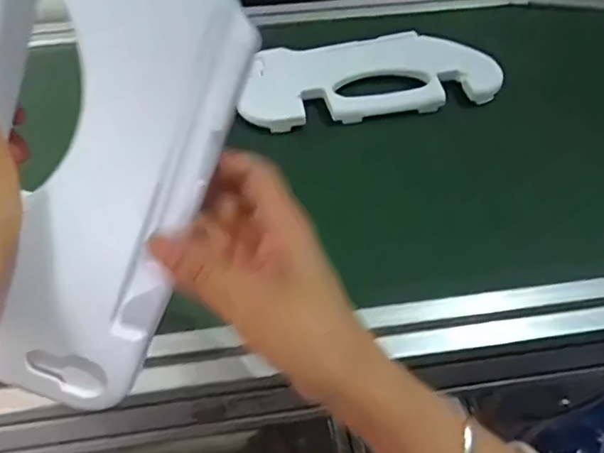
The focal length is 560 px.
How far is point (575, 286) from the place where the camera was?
39.5cm

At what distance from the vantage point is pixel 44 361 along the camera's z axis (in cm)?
27.9

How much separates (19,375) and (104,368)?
44 millimetres

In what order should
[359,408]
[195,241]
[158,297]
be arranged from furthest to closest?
[195,241] → [158,297] → [359,408]

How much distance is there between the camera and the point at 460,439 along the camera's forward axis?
10.36 inches

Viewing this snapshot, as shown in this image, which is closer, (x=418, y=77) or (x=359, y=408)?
(x=359, y=408)

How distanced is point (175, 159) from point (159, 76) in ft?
0.115

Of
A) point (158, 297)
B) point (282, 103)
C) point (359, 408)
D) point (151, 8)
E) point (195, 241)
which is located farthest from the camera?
point (282, 103)

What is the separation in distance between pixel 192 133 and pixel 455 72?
41.0cm

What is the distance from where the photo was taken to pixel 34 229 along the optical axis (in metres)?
0.249

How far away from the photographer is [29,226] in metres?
0.249

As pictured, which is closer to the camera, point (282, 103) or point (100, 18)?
point (100, 18)

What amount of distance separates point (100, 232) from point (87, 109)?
5.4 centimetres

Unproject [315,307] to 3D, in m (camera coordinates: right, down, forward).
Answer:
(0.006, 0.035, 0.242)

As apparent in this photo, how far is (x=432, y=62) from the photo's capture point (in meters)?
0.588

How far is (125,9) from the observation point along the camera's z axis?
21.9 centimetres

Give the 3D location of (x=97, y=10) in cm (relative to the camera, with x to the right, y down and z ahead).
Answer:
(-8.1, -8.5, 22.0)

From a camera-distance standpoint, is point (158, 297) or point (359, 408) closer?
point (359, 408)

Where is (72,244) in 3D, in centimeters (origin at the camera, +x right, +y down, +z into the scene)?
(-10.3, 0.8, 25.1)

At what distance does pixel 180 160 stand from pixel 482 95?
410 millimetres

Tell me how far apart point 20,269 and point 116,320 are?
0.160ft

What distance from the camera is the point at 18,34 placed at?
24.8 cm

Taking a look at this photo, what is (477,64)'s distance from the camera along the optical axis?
0.590m
